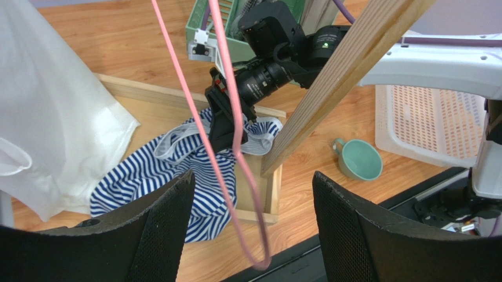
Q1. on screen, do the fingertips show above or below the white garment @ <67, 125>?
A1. below

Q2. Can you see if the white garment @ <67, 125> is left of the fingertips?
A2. yep

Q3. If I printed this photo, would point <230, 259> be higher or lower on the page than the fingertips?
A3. lower

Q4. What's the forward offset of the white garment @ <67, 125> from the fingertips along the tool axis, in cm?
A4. 22.5 cm

